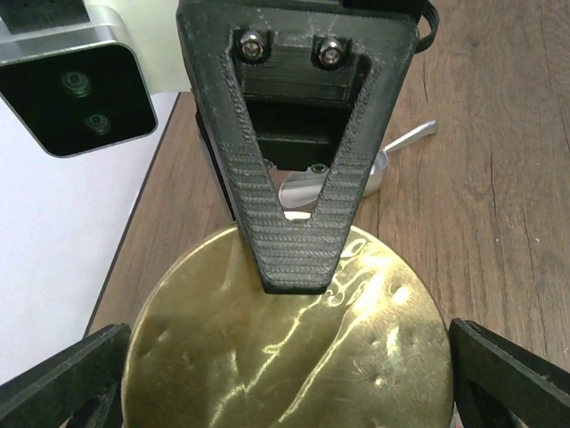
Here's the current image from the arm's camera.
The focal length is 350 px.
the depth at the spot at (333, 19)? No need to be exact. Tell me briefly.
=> Around 92 mm.
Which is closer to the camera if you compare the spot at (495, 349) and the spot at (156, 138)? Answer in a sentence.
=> The spot at (495, 349) is the nearer one.
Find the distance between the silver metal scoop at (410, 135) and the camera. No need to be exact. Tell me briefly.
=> Depth: 358 mm.
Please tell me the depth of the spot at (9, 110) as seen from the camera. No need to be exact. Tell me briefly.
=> Looks like 449 mm.
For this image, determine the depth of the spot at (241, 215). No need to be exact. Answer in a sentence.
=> I'd say 79 mm.
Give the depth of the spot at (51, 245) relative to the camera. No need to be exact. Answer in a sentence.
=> The depth is 478 mm.
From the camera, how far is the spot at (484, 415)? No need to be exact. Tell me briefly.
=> Estimated at 79 mm.
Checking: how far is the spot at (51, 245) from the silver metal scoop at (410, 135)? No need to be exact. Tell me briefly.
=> About 485 mm apart.
